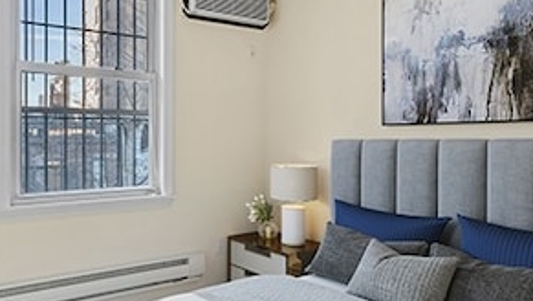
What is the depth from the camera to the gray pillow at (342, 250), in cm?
249.2
